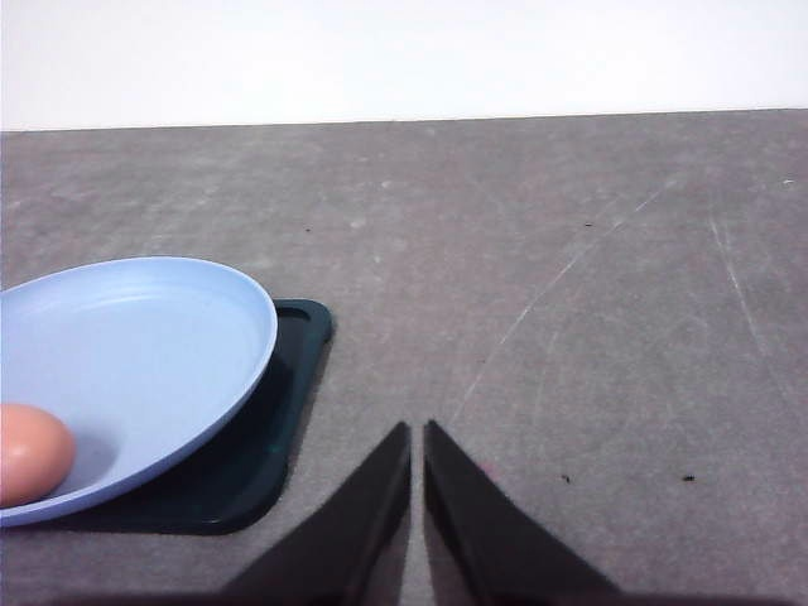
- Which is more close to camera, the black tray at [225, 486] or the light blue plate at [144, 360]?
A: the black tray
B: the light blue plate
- A
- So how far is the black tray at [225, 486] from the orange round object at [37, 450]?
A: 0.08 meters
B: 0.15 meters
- A
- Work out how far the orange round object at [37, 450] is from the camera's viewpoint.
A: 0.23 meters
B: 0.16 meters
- A
